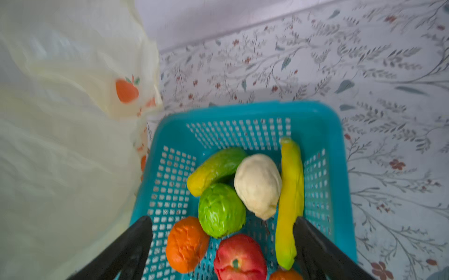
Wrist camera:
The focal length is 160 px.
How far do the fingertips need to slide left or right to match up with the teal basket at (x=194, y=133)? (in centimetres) left: 4.9 cm
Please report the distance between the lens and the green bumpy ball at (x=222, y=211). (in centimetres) around 21.2 cm
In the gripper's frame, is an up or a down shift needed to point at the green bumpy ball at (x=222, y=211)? down
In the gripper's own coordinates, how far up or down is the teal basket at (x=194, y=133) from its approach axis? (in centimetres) down: 3.7 cm
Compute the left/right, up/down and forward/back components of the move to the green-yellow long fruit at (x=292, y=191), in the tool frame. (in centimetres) right: 10.2 cm / down: 8.1 cm / forward: 10.5 cm
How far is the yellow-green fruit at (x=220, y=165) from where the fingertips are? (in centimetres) around 17.3 cm
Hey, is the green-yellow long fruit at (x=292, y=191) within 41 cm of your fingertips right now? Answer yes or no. yes
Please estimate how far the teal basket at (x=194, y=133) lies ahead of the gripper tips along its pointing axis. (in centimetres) around 19.6 cm
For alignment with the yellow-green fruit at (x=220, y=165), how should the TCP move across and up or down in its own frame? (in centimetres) left: 0.1 cm / down: 7.5 cm
